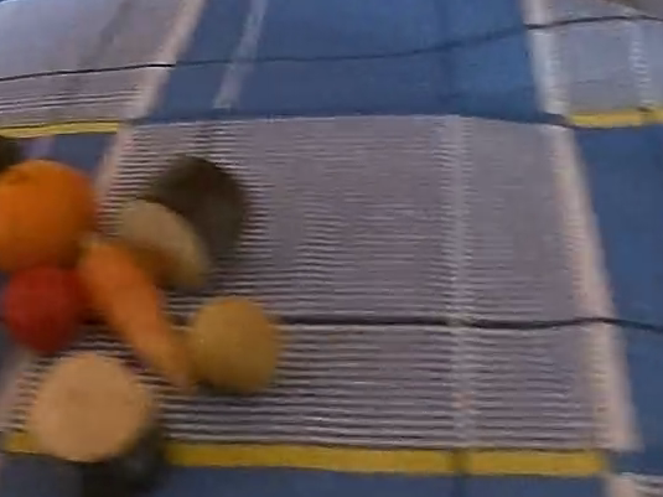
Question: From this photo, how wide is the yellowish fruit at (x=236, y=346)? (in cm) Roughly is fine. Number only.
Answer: 3

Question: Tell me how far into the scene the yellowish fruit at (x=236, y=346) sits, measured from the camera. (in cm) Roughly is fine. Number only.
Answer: 19

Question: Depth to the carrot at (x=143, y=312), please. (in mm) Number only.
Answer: 206

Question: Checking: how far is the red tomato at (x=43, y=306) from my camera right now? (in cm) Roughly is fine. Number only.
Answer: 20

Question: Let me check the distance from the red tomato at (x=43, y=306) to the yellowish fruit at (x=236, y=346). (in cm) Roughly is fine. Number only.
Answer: 6

